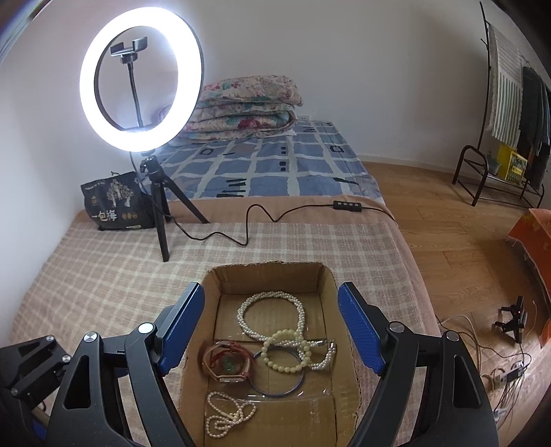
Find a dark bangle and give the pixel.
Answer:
[279, 375]

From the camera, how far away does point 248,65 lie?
3.578ft

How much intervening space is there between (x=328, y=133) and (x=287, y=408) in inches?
45.53

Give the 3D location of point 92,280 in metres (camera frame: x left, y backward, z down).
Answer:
(0.394, -0.332, 0.113)

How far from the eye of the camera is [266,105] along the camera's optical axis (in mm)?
878

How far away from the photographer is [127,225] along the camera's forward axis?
447mm

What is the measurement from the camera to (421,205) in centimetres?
101.5

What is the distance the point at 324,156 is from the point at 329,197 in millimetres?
340

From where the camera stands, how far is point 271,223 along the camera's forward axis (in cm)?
44.3

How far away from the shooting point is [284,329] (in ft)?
0.821

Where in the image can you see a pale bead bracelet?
(281, 351)

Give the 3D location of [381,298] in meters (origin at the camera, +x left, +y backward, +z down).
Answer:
(-0.169, -0.283, 0.107)

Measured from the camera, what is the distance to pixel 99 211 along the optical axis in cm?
43.2

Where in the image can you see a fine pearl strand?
(227, 414)

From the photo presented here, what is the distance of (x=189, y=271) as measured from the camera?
35.6 centimetres

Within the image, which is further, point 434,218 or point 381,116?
point 381,116

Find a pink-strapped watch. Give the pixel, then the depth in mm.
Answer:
(227,364), 224 mm

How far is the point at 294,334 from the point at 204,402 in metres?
0.146

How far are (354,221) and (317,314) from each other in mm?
236

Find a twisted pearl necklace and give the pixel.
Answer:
[272, 315]

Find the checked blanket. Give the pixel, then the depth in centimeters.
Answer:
[103,275], 34.4 centimeters

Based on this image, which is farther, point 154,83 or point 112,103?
point 154,83

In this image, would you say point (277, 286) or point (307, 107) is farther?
point (307, 107)
